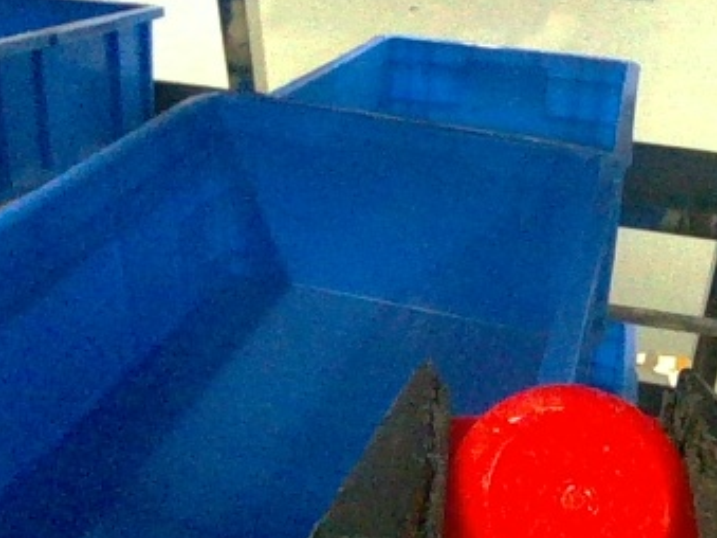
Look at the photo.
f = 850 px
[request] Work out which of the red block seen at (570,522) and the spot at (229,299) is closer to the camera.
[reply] the red block seen at (570,522)
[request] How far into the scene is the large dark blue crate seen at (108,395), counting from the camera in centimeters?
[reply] approximately 61.5 cm
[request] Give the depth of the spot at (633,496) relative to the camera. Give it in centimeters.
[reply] approximately 8.1 cm
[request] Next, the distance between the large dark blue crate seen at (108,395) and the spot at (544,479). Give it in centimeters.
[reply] approximately 56.8 cm
